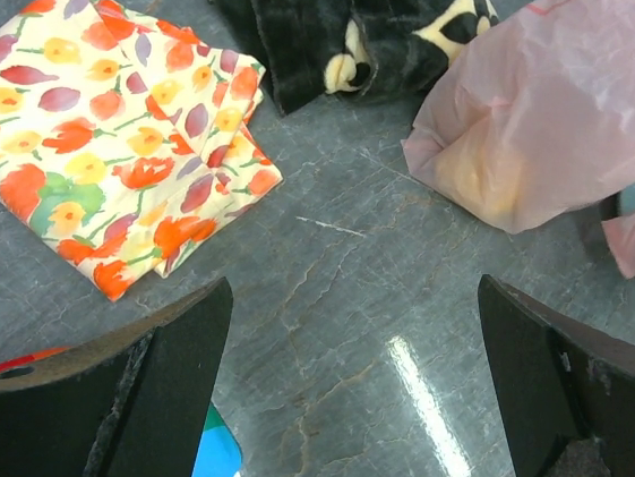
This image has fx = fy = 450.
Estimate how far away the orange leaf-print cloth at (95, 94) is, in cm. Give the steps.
Real size: about 24.4 cm
Opposite edges: (22, 10), (214, 232)
Size in pixels = sqrt((214 - 22)^2 + (232 - 10)^2) = 294 px
Depth = focal length * real size / size in pixels = 450 * 24.4 / 294 = 37.3 cm
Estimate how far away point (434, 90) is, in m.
0.435
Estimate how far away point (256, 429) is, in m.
0.355
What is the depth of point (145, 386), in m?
0.090
